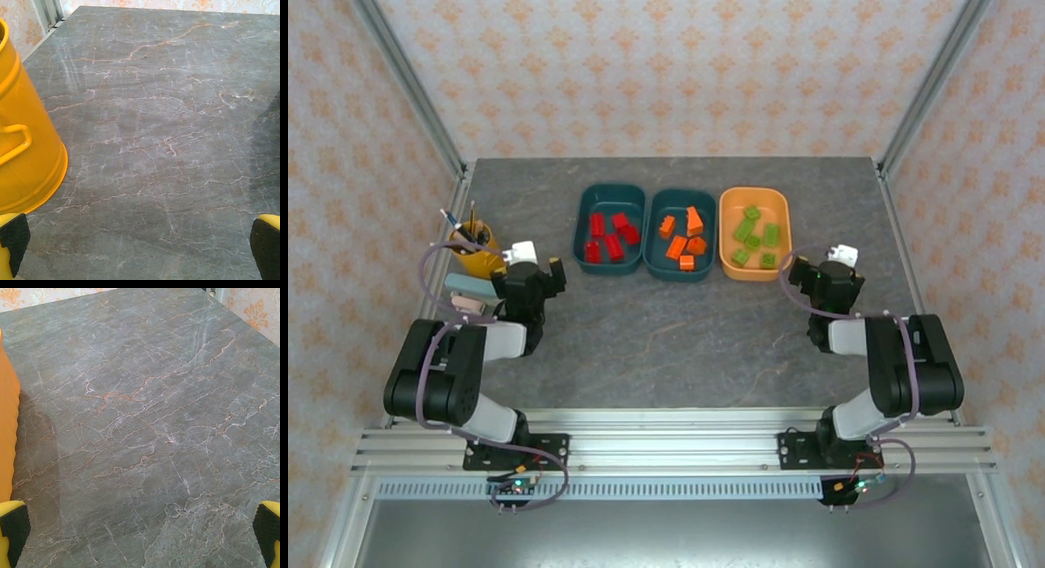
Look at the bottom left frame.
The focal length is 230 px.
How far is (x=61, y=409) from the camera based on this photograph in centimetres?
22.2

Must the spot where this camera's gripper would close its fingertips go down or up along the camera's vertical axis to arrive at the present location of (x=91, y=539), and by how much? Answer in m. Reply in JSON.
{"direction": "down", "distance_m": 0.038}

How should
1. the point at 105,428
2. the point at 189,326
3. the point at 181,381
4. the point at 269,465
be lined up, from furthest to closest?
the point at 189,326
the point at 181,381
the point at 105,428
the point at 269,465

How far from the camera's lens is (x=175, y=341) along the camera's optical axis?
0.925ft

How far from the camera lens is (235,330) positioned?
289 mm

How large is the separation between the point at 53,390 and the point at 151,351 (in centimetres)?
12.2

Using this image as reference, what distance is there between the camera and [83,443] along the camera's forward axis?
0.20 metres

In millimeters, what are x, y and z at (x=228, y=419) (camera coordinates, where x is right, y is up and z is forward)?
(78, 8, 201)

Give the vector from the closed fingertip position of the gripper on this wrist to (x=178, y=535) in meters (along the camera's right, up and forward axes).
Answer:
(0.024, -0.034, 0.052)

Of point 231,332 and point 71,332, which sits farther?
point 71,332

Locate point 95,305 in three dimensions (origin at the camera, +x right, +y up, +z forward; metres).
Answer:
(-0.072, 0.196, 0.360)

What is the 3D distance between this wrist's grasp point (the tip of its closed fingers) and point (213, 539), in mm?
76

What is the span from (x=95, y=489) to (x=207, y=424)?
0.11 metres

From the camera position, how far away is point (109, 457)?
18.5cm

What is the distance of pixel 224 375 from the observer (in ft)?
0.78

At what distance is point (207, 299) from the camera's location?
347mm

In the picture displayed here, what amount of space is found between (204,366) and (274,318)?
0.594 feet

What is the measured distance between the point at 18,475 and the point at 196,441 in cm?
14.6

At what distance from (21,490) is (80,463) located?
4.7 centimetres

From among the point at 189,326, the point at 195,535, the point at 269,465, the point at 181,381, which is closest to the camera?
the point at 195,535

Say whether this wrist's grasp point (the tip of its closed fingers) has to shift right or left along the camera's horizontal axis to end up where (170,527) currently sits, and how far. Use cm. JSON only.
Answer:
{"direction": "right", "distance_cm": 1.9}

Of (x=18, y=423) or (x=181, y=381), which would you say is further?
(x=181, y=381)

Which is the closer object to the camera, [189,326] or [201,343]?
[201,343]

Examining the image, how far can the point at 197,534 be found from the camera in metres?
0.14

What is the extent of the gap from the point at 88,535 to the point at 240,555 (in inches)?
3.76

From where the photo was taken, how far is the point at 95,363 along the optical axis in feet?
0.87

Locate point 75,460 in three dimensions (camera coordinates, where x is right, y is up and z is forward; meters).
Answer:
(-0.052, -0.026, 0.185)
